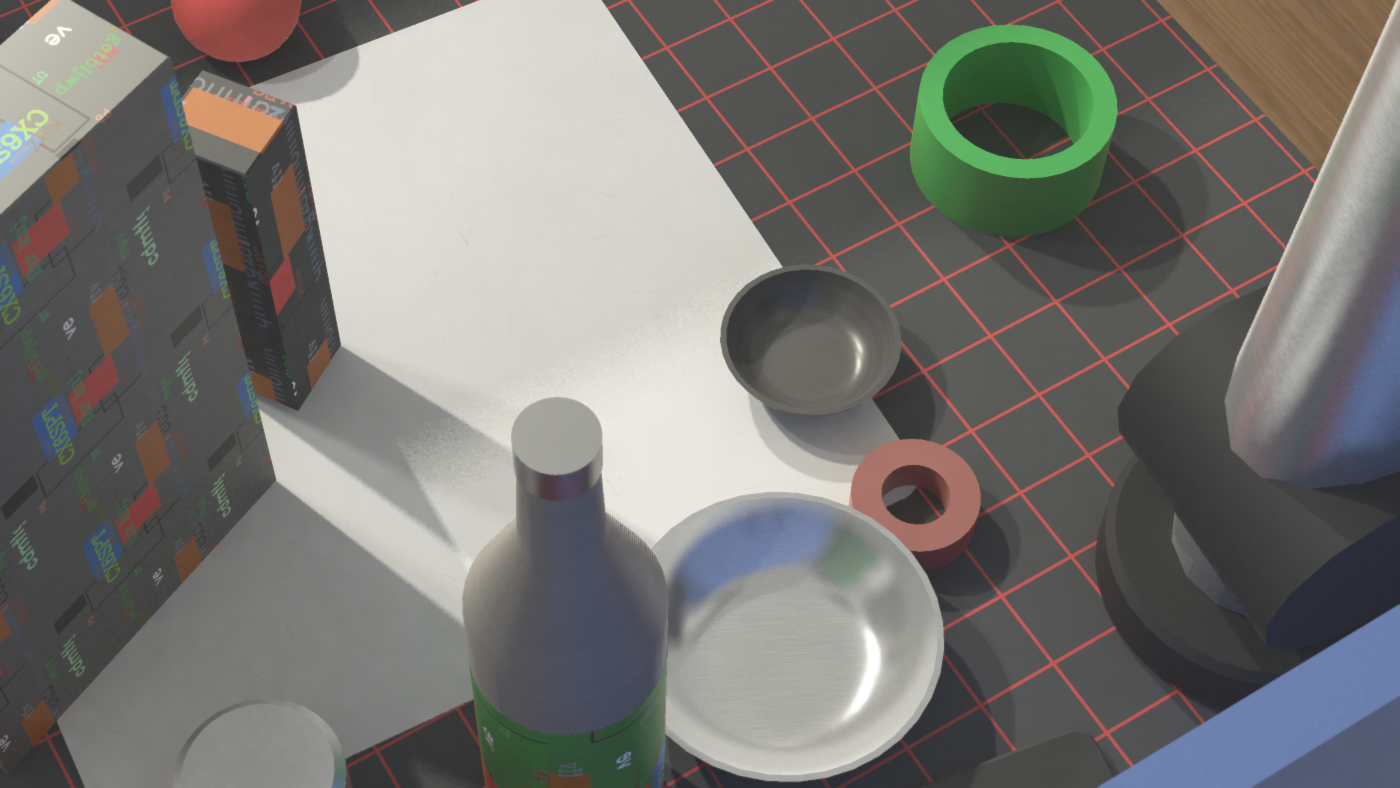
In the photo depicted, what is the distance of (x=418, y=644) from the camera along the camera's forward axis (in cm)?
106.6

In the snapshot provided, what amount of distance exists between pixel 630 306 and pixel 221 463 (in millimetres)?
226

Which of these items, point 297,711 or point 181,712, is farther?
point 181,712

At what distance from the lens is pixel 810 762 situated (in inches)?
40.20

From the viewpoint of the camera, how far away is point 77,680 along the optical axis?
40.88 inches

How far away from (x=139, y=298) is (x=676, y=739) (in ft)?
0.955

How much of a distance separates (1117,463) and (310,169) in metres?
0.433

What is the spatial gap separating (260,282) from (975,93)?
0.403m

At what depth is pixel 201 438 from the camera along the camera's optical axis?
1.024 metres

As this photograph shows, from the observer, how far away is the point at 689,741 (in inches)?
39.89

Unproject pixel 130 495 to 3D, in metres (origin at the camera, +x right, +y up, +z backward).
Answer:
(-0.240, -0.043, -0.995)

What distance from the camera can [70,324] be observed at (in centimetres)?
88.9

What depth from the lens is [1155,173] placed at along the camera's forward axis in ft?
4.012

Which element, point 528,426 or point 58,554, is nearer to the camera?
point 528,426

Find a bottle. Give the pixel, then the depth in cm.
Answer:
[566,623], 83.3 cm

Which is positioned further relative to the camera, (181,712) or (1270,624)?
(181,712)

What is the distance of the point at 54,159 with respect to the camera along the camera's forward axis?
2.723 feet

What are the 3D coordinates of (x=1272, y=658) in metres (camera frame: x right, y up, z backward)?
(0.250, -0.116, -1.034)
